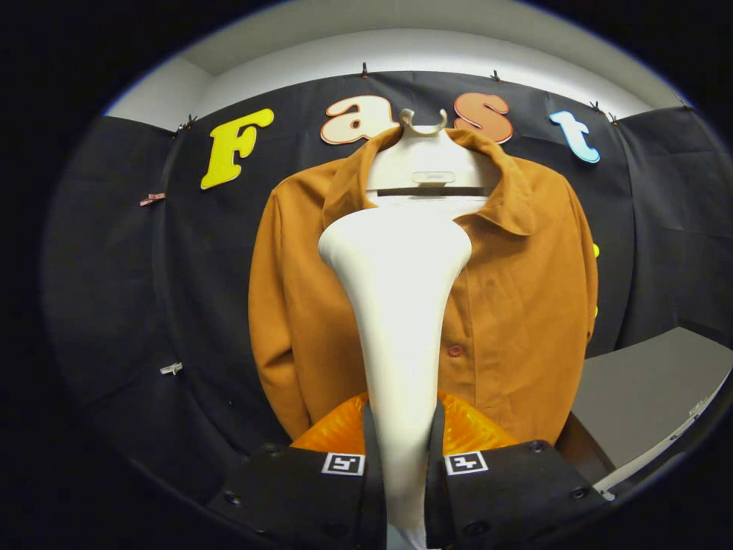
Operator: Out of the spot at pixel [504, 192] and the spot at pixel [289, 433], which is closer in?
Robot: the spot at pixel [504, 192]
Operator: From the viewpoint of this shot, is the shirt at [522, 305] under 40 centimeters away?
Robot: yep
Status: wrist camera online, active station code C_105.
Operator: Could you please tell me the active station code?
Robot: The active station code is C_105.
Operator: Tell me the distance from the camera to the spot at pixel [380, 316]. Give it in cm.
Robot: around 10.2 centimeters
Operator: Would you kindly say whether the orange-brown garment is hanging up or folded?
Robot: The garment is hanging up.
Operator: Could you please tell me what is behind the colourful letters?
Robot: The letters are in front of a black cloth backdrop.
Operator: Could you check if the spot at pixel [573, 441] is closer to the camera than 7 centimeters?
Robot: nope
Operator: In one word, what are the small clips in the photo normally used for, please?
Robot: Fastening
